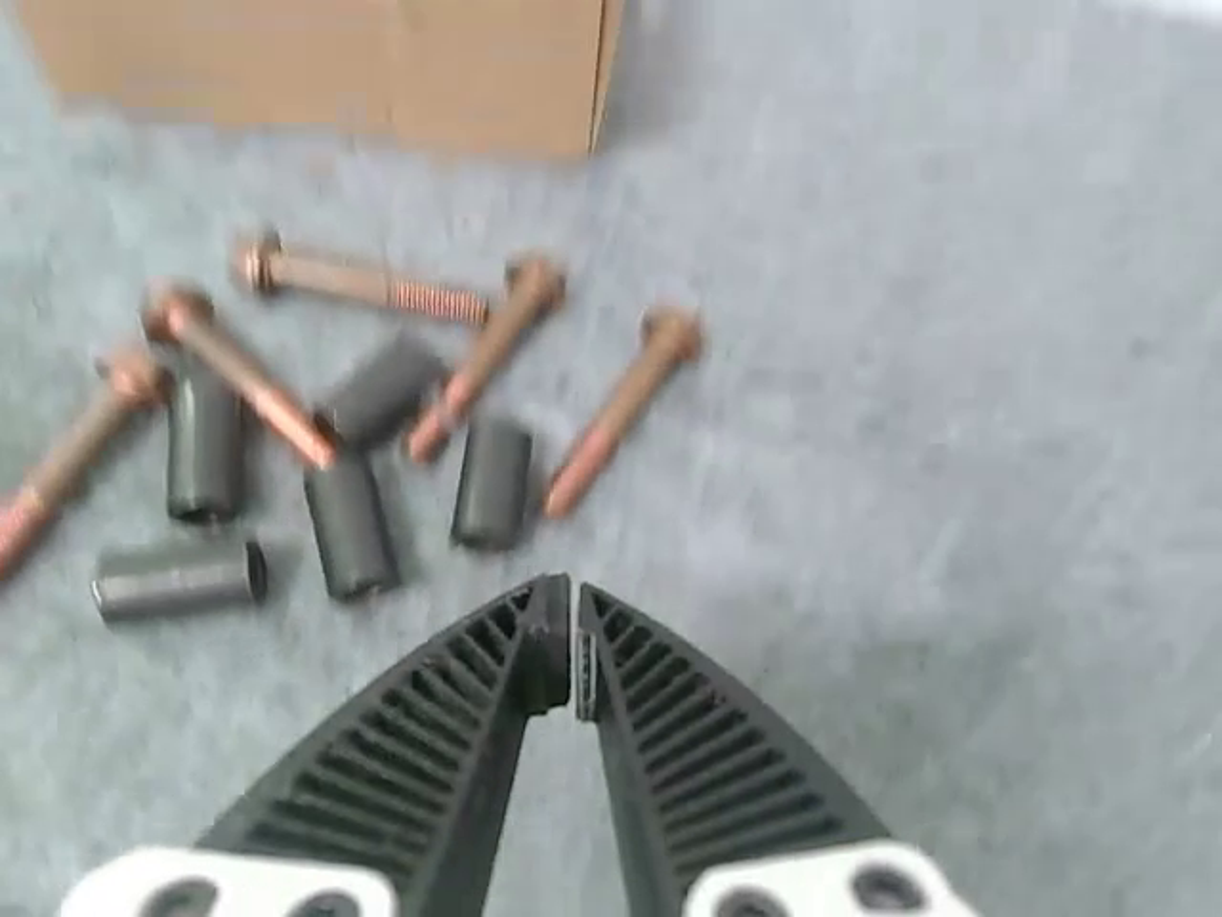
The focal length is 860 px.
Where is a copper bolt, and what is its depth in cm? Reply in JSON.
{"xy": [531, 277], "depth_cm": 26.4}
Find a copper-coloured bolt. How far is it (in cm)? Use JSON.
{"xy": [673, 335], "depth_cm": 25.9}
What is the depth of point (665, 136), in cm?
32.2
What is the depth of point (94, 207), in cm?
27.3
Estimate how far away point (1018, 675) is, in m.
0.234
